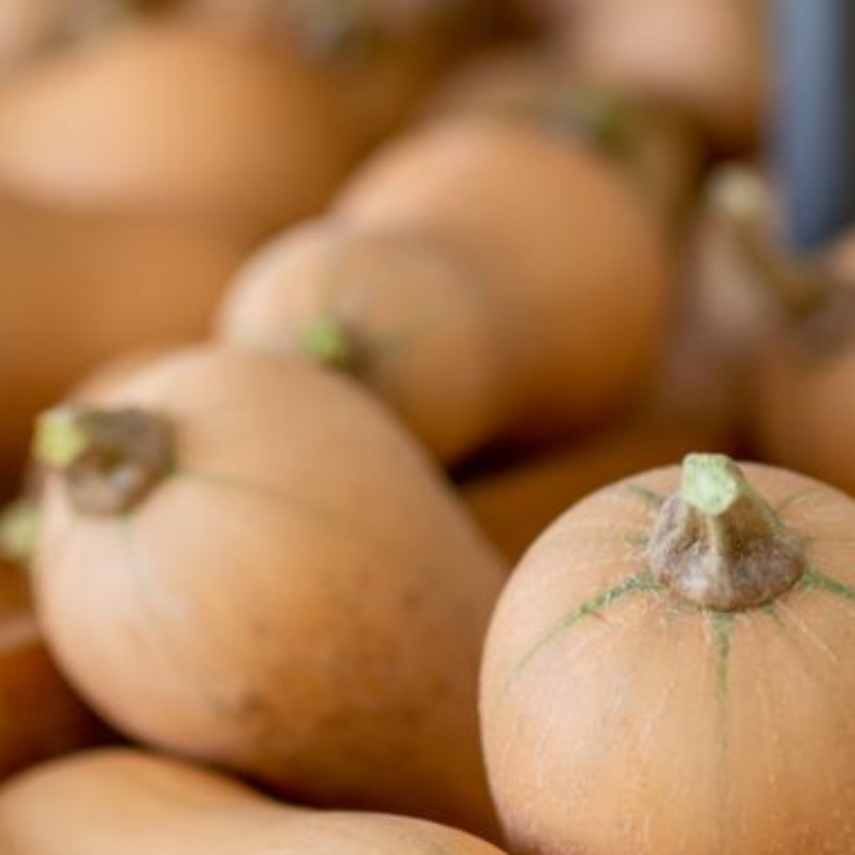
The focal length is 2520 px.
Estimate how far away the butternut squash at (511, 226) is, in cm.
101.9
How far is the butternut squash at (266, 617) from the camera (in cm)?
76.4
